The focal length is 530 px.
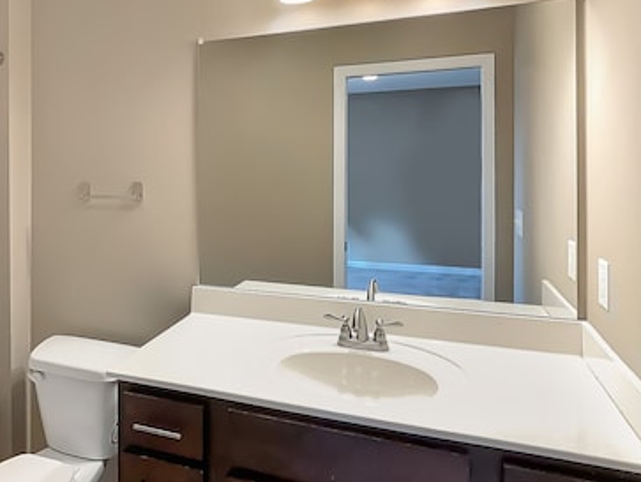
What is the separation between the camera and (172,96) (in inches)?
75.0

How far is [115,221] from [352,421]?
1251 millimetres

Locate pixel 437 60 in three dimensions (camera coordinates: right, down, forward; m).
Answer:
(0.35, -0.57, 1.69)

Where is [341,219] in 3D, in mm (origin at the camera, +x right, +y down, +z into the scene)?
(58, -77, 1820)

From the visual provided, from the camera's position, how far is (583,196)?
1.62m

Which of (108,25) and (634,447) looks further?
(108,25)

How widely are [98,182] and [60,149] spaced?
9.2 inches

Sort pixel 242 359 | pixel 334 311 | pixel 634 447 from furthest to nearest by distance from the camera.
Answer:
pixel 334 311 → pixel 242 359 → pixel 634 447

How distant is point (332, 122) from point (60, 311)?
53.9 inches

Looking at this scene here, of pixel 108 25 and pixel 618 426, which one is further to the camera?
pixel 108 25

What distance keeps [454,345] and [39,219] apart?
1.67 m

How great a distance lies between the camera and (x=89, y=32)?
195cm

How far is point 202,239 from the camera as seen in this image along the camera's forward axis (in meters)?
1.93

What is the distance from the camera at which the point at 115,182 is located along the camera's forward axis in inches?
78.2

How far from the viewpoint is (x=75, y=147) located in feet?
6.58

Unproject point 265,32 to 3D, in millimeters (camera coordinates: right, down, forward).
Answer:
(-198, -738, 1799)

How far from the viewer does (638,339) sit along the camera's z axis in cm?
129

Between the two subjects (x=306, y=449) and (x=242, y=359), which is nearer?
(x=306, y=449)

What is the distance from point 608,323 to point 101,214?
170 centimetres

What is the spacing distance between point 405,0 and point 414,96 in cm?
31

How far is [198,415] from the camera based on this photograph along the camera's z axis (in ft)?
4.45

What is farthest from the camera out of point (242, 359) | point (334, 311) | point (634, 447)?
point (334, 311)

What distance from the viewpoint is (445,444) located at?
1234 mm
